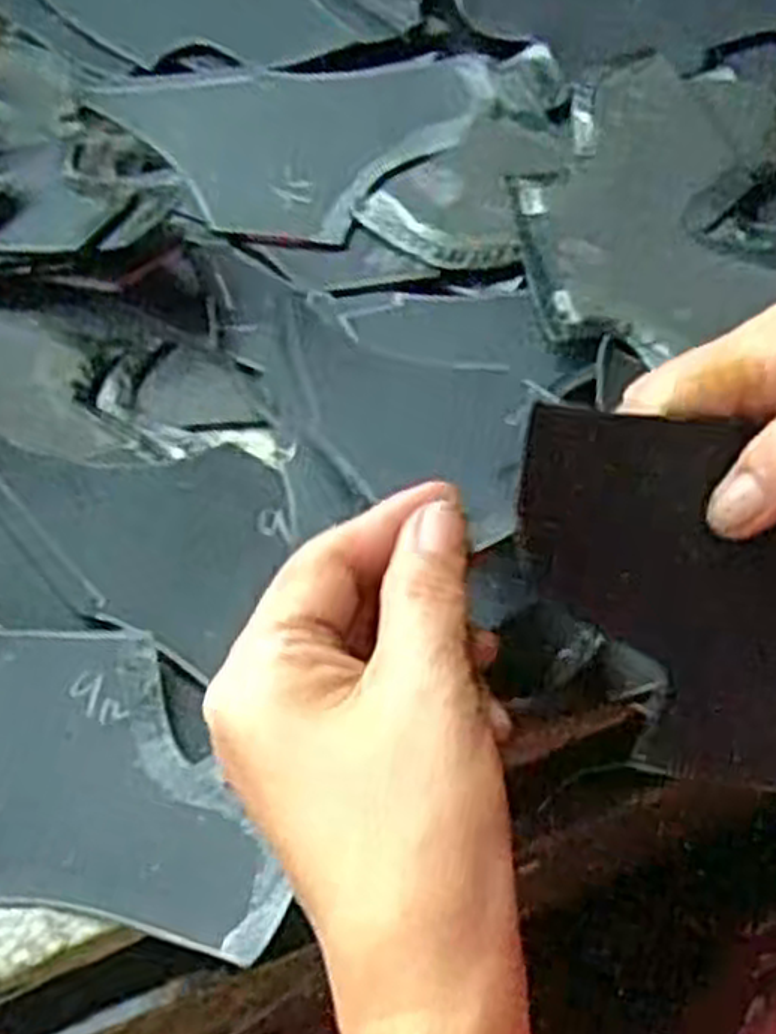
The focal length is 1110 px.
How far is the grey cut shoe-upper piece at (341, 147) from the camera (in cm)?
43.4
